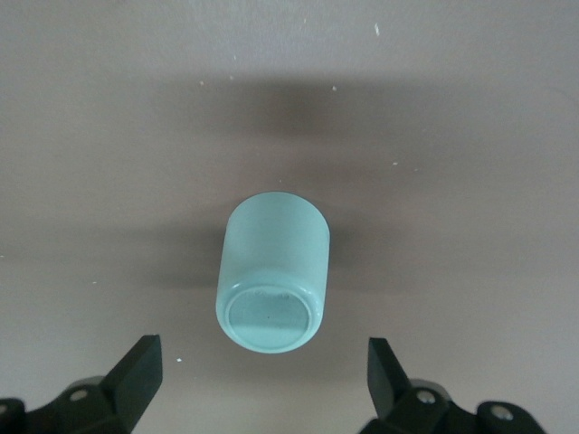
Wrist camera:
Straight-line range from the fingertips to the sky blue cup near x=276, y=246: 0.054 meters.
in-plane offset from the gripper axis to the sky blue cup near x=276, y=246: Right by 0.003 meters, then up by 0.040 meters.
